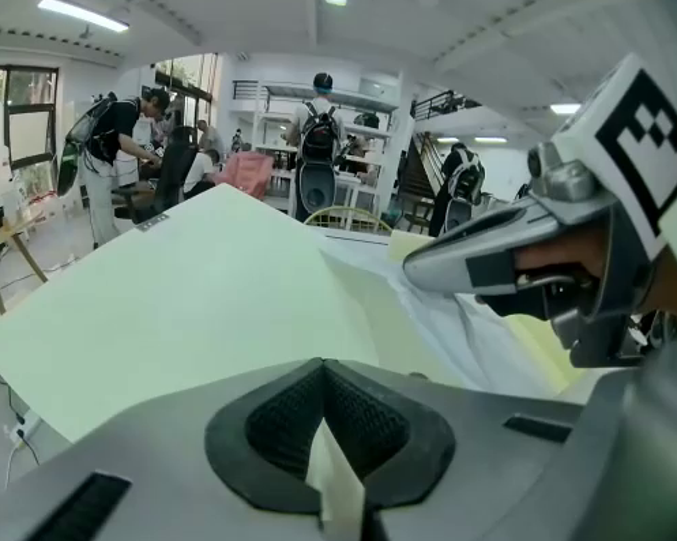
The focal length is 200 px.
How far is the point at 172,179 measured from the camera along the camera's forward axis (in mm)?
1211

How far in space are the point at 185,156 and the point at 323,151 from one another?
3.601 ft

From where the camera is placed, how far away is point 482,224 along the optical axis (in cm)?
14.4

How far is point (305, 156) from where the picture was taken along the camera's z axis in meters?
1.53

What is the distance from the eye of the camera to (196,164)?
80.07 inches

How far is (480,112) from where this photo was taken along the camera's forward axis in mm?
3852

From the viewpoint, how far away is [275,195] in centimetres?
320.4

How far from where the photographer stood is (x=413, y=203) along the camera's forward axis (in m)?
2.63

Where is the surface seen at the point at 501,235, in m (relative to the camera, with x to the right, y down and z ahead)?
(0.094, -0.020, 0.103)

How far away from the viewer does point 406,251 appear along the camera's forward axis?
33.7 centimetres

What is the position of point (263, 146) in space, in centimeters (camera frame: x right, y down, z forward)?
(-96.6, -164.3, 235.5)

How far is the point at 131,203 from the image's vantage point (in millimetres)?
1076

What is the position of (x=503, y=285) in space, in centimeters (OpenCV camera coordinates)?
(9.6, 0.9, 10.4)
